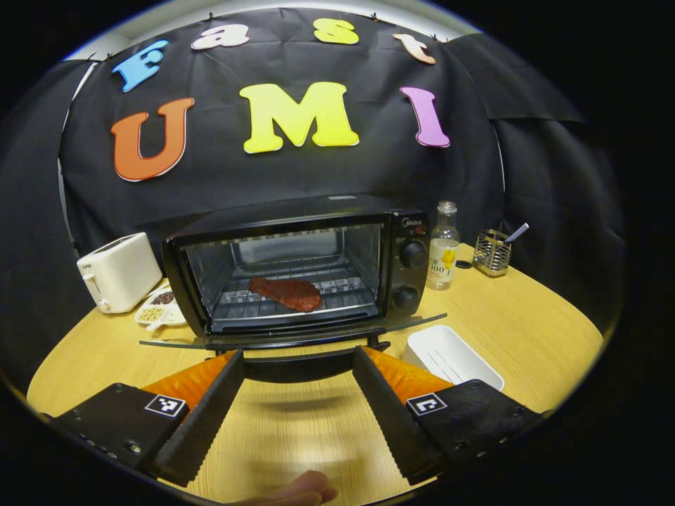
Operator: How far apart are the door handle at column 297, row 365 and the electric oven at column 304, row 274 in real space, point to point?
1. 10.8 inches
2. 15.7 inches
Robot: 1
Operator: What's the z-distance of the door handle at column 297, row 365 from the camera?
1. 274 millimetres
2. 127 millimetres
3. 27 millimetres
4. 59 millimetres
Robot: 2
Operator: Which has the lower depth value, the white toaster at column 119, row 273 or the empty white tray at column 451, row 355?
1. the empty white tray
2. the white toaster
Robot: 1
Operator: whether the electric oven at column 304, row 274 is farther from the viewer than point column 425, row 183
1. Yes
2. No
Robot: 2
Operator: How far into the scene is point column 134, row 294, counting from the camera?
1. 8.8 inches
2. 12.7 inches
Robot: 2
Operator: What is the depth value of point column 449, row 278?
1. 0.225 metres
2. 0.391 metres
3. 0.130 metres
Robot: 2
